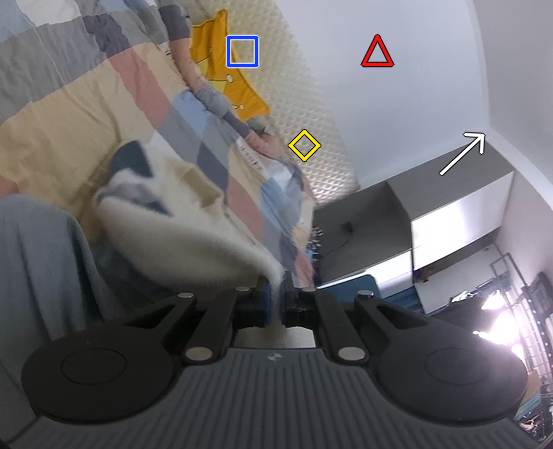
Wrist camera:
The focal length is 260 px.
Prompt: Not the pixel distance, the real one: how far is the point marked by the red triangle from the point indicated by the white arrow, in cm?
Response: Approximately 138 cm.

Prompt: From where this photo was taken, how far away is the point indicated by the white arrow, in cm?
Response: Approximately 179 cm.

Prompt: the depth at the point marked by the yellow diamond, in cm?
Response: Approximately 166 cm.

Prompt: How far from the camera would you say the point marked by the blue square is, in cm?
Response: Approximately 121 cm.

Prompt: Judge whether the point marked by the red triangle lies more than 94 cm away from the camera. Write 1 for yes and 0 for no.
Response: 1

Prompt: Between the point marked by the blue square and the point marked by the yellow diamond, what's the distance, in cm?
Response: Approximately 73 cm.

